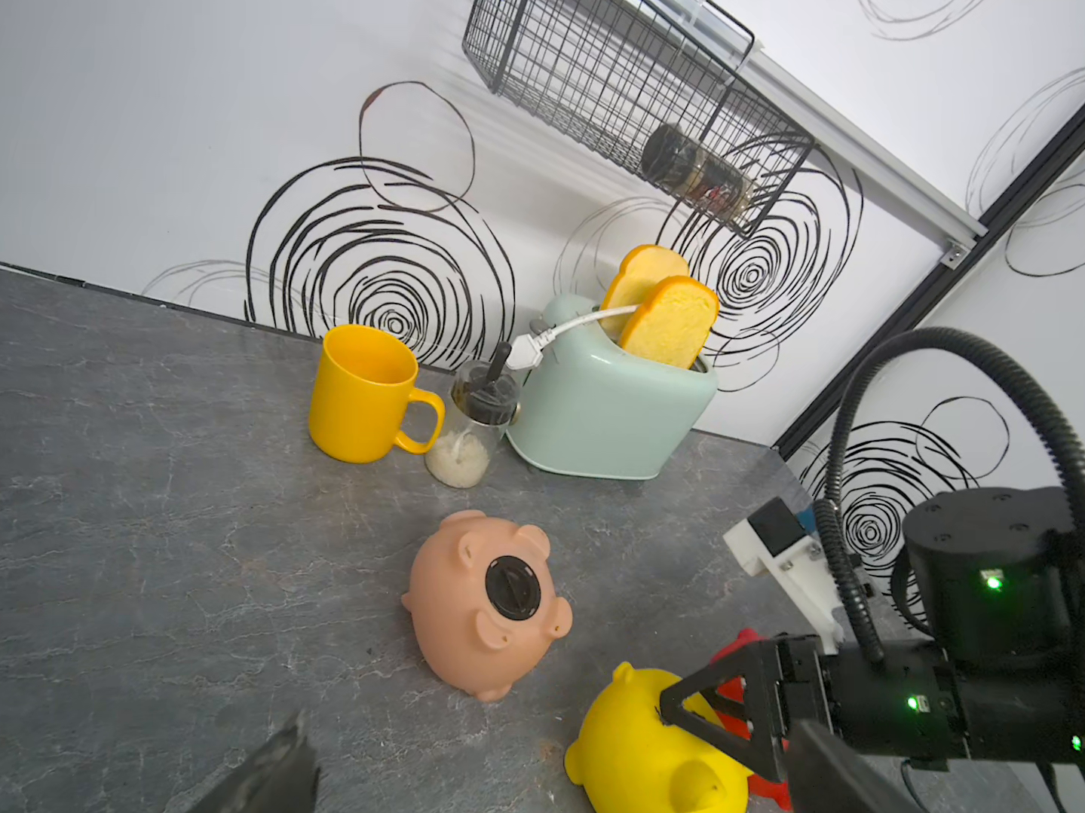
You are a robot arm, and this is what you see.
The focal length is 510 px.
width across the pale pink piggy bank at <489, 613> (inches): 4.4
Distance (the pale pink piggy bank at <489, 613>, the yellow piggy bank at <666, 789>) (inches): 5.8
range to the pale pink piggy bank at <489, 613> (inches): 12.8
